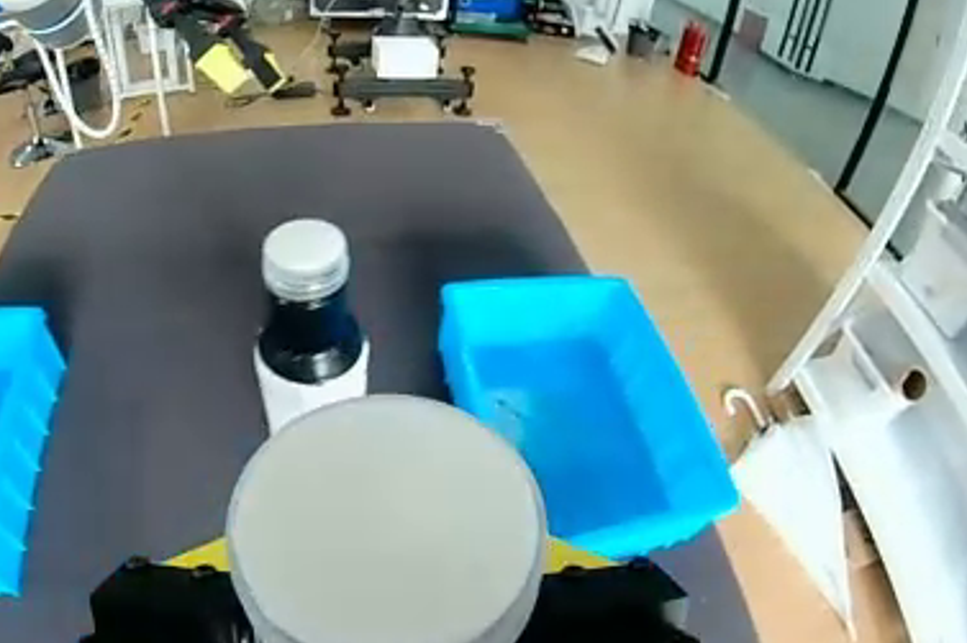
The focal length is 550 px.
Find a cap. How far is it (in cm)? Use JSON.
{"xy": [303, 254], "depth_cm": 24.6}
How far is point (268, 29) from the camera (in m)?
3.270
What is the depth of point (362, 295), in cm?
51.5
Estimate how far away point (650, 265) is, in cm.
186.1
